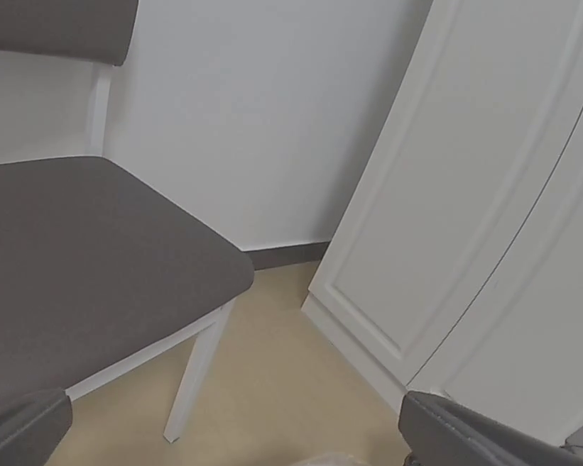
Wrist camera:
I want the depth gap: how far behind the point at (175, 3) is the point at (278, 103)? 30.7cm
Estimate how far from the lens the point at (496, 45) is. 68.2cm
How much is the distance from the point at (175, 3) to the point at (496, 45)? 66.1cm
Check if the point at (338, 403) is closer to camera than the point at (119, 180). (Y/N) N
How far is the point at (363, 200) from where the picture was taken? 96.1cm
Quick one: depth of the point at (395, 301)? 91.2cm
